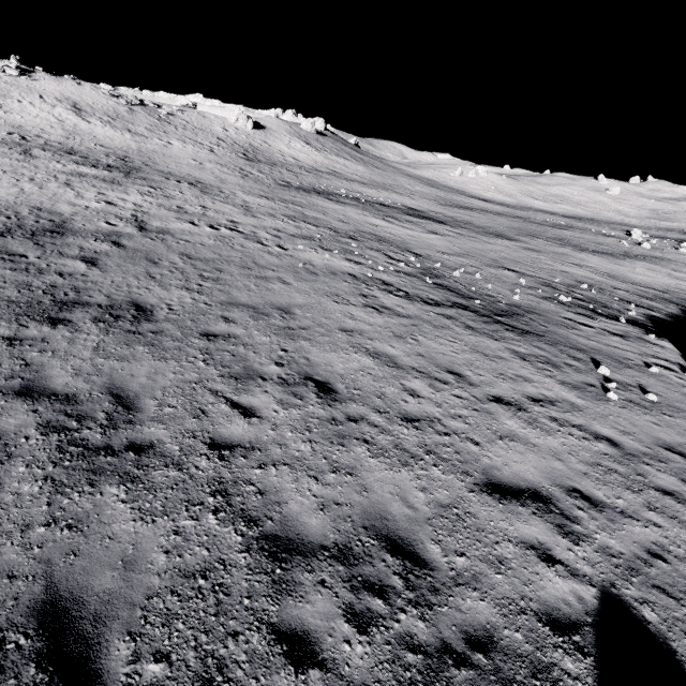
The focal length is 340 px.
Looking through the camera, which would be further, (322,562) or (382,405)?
(382,405)

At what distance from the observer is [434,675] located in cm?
397

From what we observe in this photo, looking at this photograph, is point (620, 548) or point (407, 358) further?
point (407, 358)

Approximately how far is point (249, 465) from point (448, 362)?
678cm

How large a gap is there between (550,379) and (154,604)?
1105 cm

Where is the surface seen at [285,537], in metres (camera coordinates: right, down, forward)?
(-0.84, 2.86, 5.05)

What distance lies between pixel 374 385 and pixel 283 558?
477 centimetres

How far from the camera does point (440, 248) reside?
951 inches

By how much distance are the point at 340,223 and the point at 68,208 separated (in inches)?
614

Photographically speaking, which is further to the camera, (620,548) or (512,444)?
(512,444)

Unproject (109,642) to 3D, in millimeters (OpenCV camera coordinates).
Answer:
(-2493, 3204, 3668)

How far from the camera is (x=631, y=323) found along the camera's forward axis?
17.4 m

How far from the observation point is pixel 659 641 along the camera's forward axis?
4.77 metres

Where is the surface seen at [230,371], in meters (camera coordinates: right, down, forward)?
(-2.68, 0.68, 8.21)

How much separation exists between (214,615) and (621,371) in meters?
14.0

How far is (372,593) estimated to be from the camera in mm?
4621

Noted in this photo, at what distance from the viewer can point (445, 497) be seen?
20.4ft

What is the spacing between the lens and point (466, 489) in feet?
21.2

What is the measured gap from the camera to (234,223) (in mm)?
19547

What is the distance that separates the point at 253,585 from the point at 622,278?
1328 inches

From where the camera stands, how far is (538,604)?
16.1 feet

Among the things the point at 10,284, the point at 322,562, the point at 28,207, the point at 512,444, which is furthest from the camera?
the point at 28,207

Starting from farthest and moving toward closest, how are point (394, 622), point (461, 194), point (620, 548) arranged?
point (461, 194) → point (620, 548) → point (394, 622)
